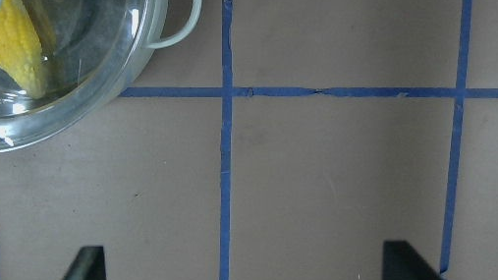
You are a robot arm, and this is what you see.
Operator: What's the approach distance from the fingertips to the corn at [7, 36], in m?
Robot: ~0.213m
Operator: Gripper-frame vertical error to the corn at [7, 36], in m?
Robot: up by 0.076m
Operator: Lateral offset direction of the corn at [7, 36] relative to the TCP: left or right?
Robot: left
